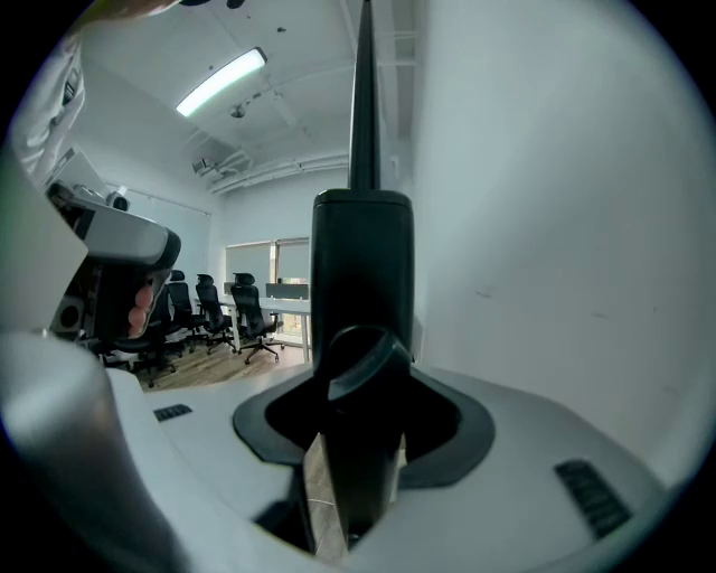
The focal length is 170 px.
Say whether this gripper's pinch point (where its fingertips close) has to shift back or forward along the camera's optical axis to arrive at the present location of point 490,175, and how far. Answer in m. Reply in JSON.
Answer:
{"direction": "forward", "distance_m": 0.315}

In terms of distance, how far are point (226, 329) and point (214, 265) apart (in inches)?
54.84

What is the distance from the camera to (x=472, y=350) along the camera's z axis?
56.6cm

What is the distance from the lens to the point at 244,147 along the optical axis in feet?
7.390

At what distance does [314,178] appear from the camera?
2.363m

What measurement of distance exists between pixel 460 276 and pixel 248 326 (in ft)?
7.284

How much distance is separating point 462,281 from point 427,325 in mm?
738

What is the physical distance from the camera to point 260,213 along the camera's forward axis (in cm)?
261.2

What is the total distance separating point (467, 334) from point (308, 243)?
96.26 inches

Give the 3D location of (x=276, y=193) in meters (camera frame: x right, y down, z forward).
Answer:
(-1.448, -1.526, 2.515)

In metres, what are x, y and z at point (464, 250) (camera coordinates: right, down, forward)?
(0.462, -0.144, 0.680)

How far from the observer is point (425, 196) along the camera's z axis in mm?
1434

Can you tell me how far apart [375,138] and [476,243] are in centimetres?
66.7

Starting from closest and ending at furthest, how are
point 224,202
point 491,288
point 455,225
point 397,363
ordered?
point 397,363
point 491,288
point 455,225
point 224,202

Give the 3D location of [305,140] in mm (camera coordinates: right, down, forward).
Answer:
(-909, -2321, 2206)

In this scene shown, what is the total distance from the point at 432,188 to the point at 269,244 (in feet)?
8.677

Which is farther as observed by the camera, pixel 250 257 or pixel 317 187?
pixel 250 257

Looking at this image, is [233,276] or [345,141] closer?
[345,141]

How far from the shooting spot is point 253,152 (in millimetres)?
2320

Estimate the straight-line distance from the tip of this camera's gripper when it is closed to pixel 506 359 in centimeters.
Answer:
51.1

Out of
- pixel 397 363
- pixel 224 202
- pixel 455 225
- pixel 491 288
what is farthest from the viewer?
pixel 224 202

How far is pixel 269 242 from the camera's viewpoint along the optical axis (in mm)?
2633

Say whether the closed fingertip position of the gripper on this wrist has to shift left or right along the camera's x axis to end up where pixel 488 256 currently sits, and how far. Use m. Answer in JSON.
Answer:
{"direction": "right", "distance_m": 0.440}

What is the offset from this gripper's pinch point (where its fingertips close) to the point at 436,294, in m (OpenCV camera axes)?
(0.536, 0.036, 1.020)

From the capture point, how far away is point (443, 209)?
0.951 metres

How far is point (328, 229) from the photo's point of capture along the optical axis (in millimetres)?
70

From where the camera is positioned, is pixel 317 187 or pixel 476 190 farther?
pixel 317 187
